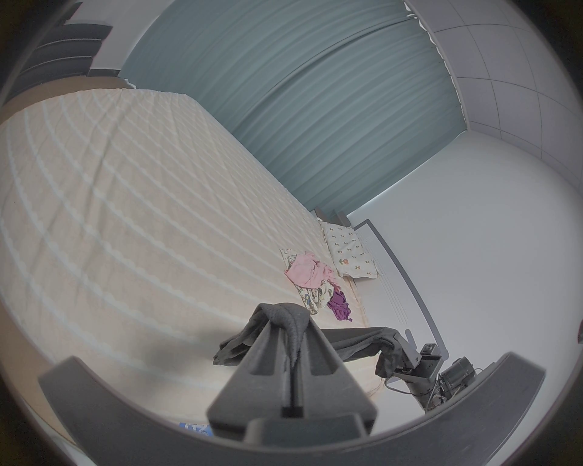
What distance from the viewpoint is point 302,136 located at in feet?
4.620

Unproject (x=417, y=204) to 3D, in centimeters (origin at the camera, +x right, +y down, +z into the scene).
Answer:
(130.2, -29.8, 133.6)

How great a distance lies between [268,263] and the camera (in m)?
0.573

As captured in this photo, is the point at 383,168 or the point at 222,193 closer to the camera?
the point at 222,193

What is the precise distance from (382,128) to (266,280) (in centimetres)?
184.5

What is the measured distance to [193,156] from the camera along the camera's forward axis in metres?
0.545

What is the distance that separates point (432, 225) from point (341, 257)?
895mm

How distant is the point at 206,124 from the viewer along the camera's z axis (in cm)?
81.2

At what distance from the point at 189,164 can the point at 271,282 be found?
1.733 ft

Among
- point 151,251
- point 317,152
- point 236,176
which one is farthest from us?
point 317,152

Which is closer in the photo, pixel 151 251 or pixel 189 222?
pixel 151 251

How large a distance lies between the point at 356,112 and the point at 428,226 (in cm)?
128.3

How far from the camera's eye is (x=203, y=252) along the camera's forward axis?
1.228ft

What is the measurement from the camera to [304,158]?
154.9 cm

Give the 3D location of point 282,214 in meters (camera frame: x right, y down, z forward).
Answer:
(-0.052, -0.115, 0.963)

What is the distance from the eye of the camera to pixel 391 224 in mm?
1440

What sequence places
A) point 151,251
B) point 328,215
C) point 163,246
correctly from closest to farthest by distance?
point 151,251
point 163,246
point 328,215

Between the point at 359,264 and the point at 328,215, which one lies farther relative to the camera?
the point at 328,215

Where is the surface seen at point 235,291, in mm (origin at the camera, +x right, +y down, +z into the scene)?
(-146, 153, 388)

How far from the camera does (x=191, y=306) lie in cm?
27.2

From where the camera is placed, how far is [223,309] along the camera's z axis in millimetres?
328

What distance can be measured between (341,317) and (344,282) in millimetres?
462

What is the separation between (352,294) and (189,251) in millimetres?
1218
